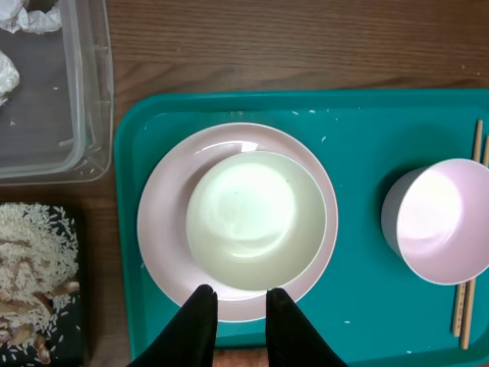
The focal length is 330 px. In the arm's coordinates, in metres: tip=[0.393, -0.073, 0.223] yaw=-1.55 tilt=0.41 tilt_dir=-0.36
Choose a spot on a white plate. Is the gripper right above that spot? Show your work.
White plate: pixel (222, 141)
Going straight down, the gripper lands at: (203, 203)
Gap right in the image ≈ 0.016 m
Gap up in the image ≈ 0.057 m
Image right, in the arm's axes = (cos(yaw), sin(yaw)) = (cos(-1.55), sin(-1.55)) = (0.021, -1.000)
Image up, in the arm's axes = (-sin(yaw), cos(yaw)) = (1.000, 0.021)
Move = gap right × image right + gap up × image up = 0.016 × (0.021, -1.000) + 0.057 × (1.000, 0.021) = (0.057, -0.015) m
Goal = tip + move = (0.393, -0.073) + (0.057, -0.015) = (0.450, -0.088) m
Distance to move = √(0.057² + (-0.015)²) = 0.059 m
Lined up (within 0.02 m)? 0.059 ≥ 0.02, so no
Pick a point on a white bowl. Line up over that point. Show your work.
White bowl: pixel (256, 209)
Going straight down, the gripper lands at: (203, 203)
Gap right in the image ≈ 0.051 m
Gap up in the image ≈ -0.007 m
Image right, in the arm's axes = (cos(yaw), sin(yaw)) = (cos(-1.55), sin(-1.55)) = (0.021, -1.000)
Image up, in the arm's axes = (-sin(yaw), cos(yaw)) = (1.000, 0.021)
Move = gap right × image right + gap up × image up = 0.051 × (0.021, -1.000) + (-0.007) × (1.000, 0.021) = (-0.006, -0.051) m
Goal = tip + move = (0.393, -0.073) + (-0.006, -0.051) = (0.387, -0.124) m
Distance to move = √((-0.006)² + (-0.051)²) = 0.051 m
Lined up already (within 0.02 m)? 0.051 ≥ 0.02, so no
